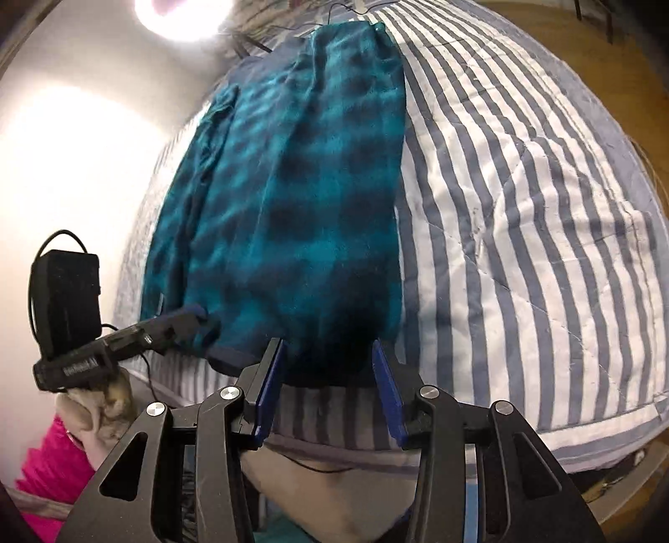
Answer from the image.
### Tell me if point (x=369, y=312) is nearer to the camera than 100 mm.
nope

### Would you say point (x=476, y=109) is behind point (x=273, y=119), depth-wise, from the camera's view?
nope

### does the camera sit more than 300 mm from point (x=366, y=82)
nope

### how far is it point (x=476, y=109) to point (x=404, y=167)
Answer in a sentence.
Measured in 3D, the distance from point (x=476, y=109) to point (x=404, y=167) is 87 mm.

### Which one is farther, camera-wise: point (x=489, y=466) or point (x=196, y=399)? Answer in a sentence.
Measured from the camera, the farther of point (x=489, y=466) and point (x=196, y=399) is point (x=196, y=399).

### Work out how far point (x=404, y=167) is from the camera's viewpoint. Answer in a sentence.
The distance from the camera to point (x=404, y=167) comes out to 180 mm.

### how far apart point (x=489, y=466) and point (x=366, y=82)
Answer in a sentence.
The real-world distance between point (x=489, y=466) and point (x=366, y=82) is approximately 295 mm.

